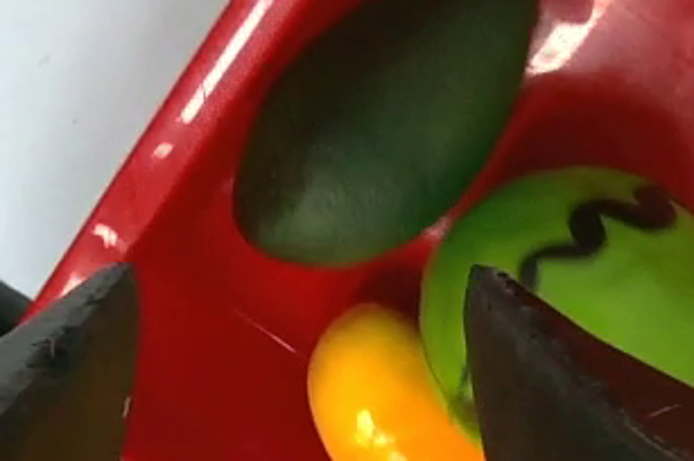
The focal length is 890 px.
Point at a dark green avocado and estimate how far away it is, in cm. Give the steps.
Location: (376, 127)
Endpoints: (323, 31), (471, 180)
Size in pixels = sqrt((471 - 323)**2 + (180 - 31)**2) = 210 px
Actual size ~ 5.3 cm
Depth = focal length * actual size / size in pixels = 890 * 5.3 / 210 = 22.5 cm
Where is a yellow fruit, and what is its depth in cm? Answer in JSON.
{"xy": [392, 437], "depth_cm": 26.3}
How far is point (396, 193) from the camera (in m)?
0.22
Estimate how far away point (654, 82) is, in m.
0.25
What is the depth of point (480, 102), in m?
0.22
